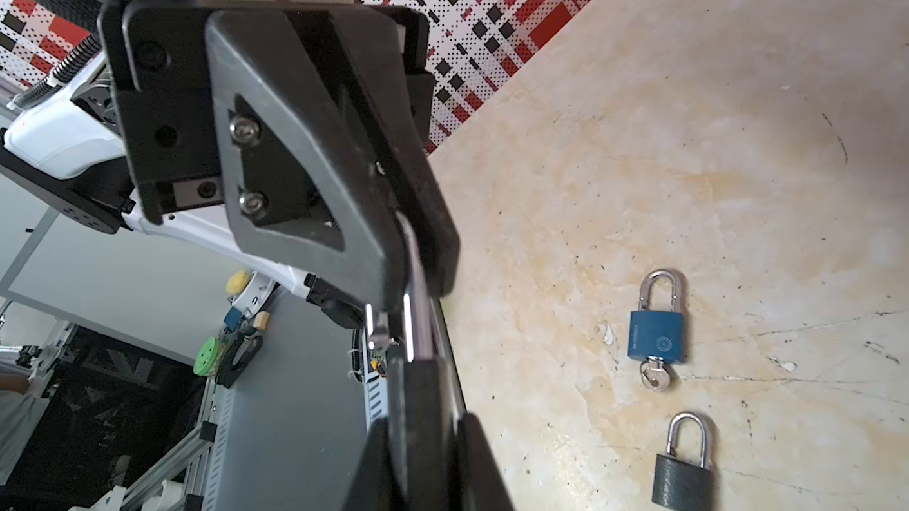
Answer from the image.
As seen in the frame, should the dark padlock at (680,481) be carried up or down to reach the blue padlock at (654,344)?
up
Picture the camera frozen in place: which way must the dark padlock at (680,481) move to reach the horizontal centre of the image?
left
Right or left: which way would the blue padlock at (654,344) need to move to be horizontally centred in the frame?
left
